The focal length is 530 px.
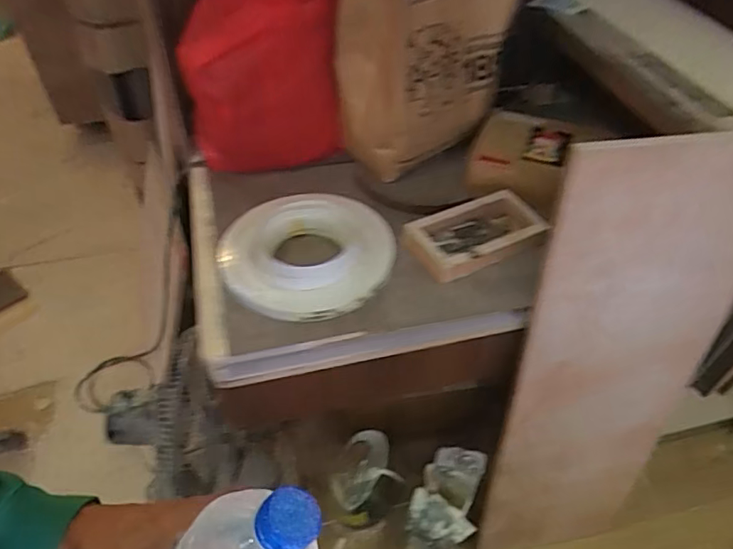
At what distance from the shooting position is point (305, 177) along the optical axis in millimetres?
1093

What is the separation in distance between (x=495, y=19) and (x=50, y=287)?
178.0 centimetres

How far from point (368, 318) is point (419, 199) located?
329mm

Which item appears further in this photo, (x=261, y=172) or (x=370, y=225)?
(x=261, y=172)

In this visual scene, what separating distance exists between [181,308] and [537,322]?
0.863 metres

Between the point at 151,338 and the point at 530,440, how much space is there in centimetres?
123.5

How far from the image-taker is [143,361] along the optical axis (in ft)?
5.508

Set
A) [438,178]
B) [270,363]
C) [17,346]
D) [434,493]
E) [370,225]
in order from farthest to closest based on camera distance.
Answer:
[17,346]
[434,493]
[438,178]
[370,225]
[270,363]

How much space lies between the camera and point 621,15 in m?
1.186

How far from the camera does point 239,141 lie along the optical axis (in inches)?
38.31

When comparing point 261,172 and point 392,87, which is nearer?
point 392,87

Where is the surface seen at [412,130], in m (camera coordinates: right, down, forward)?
(0.083, -0.263, 0.985)

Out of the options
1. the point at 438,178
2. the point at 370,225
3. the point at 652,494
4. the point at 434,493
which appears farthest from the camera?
the point at 652,494

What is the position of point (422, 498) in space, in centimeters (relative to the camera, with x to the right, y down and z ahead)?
(12.6, 50.7, 118.2)

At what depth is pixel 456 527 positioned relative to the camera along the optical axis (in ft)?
3.724

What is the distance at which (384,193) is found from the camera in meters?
1.070

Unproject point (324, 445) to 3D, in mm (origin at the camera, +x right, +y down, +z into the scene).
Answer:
(-112, 459, 1412)

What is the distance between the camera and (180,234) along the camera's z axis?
50.56 inches

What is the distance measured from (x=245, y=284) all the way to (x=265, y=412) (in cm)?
40.7

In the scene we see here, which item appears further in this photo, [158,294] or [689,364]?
[158,294]

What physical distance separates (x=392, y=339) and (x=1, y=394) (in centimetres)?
144.6

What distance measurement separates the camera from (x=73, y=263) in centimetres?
199.4

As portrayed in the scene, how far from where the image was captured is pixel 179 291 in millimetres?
1321
